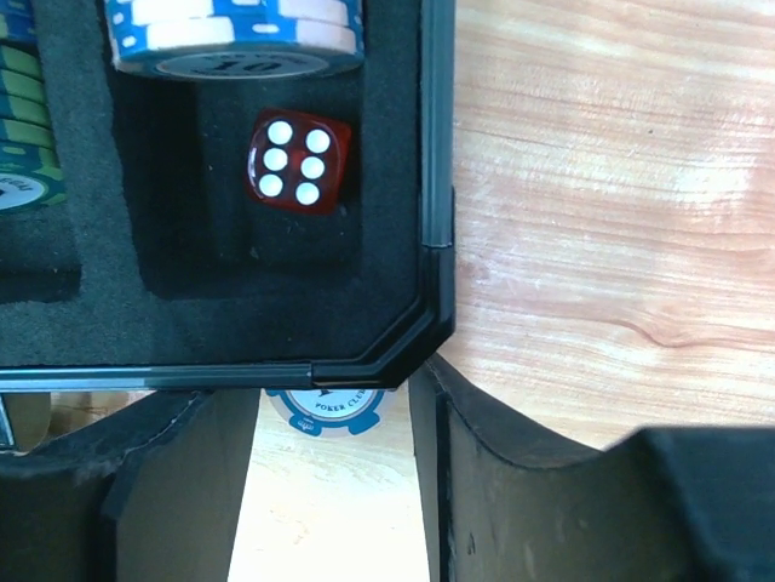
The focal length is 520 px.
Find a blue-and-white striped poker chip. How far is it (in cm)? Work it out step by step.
Position in the image: (325, 412)
Endpoints: (279, 413), (382, 413)
Size in the image = 382 − 279 = 103 px
True size ≈ 3.0 cm
Distance from the camera = focal length × true size / size in the image = 520 × 3.0 / 103 = 15.1 cm
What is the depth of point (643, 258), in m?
0.14
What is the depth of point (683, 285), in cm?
14.4
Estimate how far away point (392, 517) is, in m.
0.17
